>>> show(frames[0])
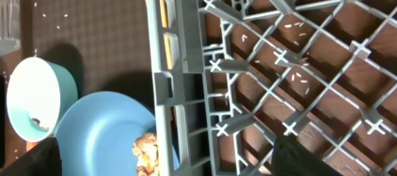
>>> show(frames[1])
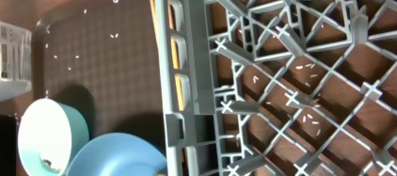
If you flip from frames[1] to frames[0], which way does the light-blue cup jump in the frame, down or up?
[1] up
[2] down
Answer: [1]
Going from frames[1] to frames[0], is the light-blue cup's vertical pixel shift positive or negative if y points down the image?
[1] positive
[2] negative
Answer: [2]
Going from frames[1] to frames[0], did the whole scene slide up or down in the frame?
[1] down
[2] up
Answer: [2]
